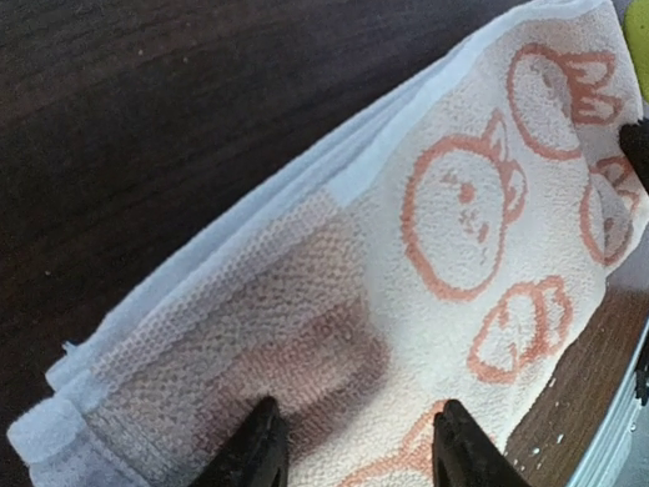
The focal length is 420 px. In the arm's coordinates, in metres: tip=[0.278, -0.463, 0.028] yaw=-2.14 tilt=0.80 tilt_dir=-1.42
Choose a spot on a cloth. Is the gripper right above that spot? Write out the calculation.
Cloth: at (423, 261)
Where the gripper would land: (352, 416)
Gap right in the picture ≈ 0.021 m
Gap up in the picture ≈ 0.038 m
Picture right, in the arm's axes = (cos(yaw), sin(yaw)) = (cos(-2.14), sin(-2.14)) = (-0.539, -0.842)
Picture up, in the arm's axes = (-sin(yaw), cos(yaw)) = (0.842, -0.539)
Move = gap right × picture right + gap up × picture up = 0.021 × (-0.539, -0.842) + 0.038 × (0.842, -0.539) = (0.021, -0.038) m
New position = tip + move = (0.278, -0.463) + (0.021, -0.038) = (0.299, -0.501) m
Distance to move = √(0.021² + (-0.038)²) = 0.043 m
Lined up (within 0.02 m)? 0.043 ≥ 0.02, so no
